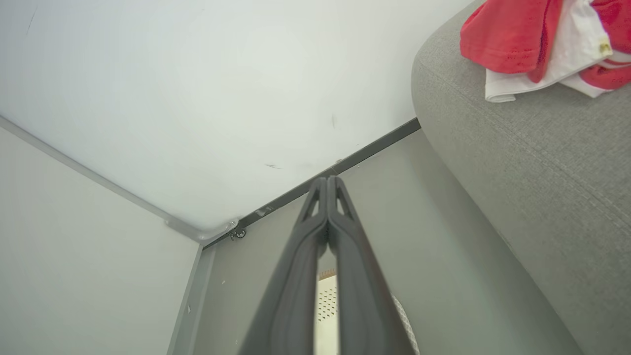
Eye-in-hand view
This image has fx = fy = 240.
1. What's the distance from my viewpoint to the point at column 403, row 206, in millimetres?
about 678mm
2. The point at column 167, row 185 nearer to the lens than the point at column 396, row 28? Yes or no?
no
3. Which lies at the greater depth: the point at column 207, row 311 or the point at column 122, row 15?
the point at column 207, row 311
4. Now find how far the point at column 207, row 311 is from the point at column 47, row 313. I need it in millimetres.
about 456mm
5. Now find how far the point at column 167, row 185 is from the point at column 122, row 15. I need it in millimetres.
about 551mm
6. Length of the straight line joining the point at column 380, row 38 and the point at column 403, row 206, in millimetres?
about 439mm
